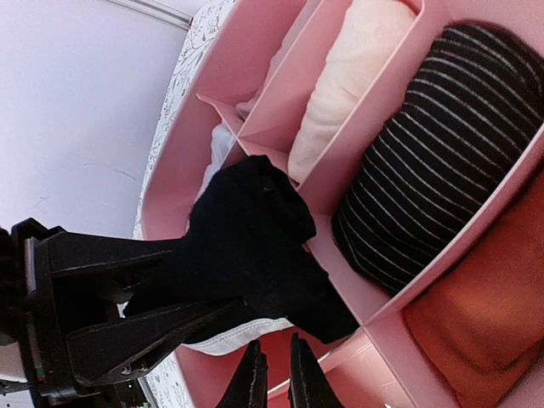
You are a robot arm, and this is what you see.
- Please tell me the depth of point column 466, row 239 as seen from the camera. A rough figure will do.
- About 8cm.
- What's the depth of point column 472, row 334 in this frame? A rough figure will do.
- About 7cm from the camera.
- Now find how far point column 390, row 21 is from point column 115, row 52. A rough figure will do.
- Close to 59cm.
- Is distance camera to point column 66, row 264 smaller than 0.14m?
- Yes
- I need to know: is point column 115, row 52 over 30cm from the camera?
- Yes
